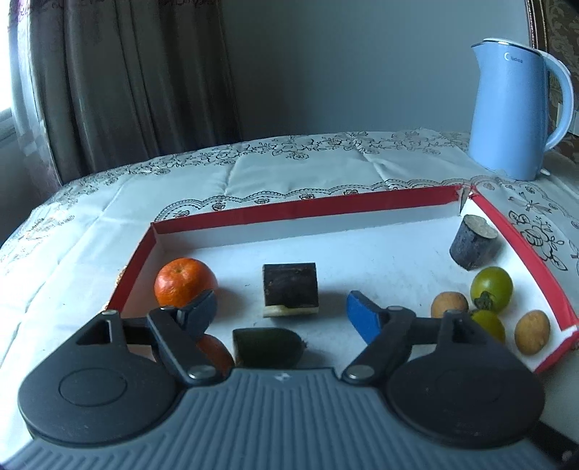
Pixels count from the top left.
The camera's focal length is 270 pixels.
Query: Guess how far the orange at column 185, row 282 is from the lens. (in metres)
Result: 0.163 metres.
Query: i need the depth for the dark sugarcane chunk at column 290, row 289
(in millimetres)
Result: 153 millimetres.
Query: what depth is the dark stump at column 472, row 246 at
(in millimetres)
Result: 171 millimetres.
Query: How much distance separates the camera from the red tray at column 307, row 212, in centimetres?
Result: 23.2 centimetres.
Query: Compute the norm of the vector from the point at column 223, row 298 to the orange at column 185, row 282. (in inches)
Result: 1.4 inches.
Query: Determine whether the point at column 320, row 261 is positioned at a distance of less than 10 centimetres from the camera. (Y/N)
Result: N.
